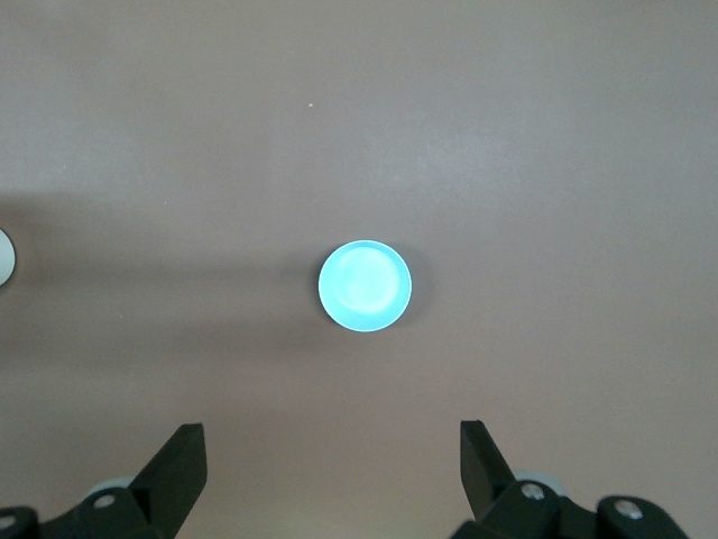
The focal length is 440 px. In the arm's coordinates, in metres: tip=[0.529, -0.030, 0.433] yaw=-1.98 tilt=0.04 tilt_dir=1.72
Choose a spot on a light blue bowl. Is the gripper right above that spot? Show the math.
Light blue bowl: pixel (365, 277)
Spot straight below the gripper: (361, 271)
Gap right in the image ≈ 0.004 m
Gap up in the image ≈ -0.010 m
Image right, in the arm's axes = (cos(yaw), sin(yaw)) = (cos(-1.98), sin(-1.98)) = (-0.398, -0.917)
Image up, in the arm's axes = (-sin(yaw), cos(yaw)) = (0.917, -0.398)
Move = gap right * image right + gap up * image up = 0.004 * (-0.398, -0.917) + (-0.010) * (0.917, -0.398) = (-0.011, 0.000) m
Goal = tip + move = (0.529, -0.030) + (-0.011, 0.000) = (0.518, -0.030) m
Distance to move = sqrt((-0.011)^2 + 0.000^2) = 0.011 m
Lined up (within 0.02 m)? 0.011 < 0.02, so yes
